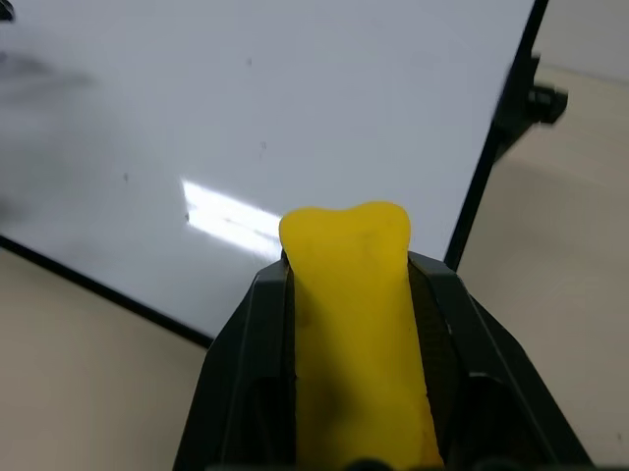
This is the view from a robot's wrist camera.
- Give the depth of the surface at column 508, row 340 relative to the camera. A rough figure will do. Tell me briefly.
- 7 centimeters from the camera.
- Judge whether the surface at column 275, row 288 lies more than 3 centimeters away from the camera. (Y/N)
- Y
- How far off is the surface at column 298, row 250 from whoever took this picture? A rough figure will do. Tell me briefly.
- Maybe 10 centimeters.
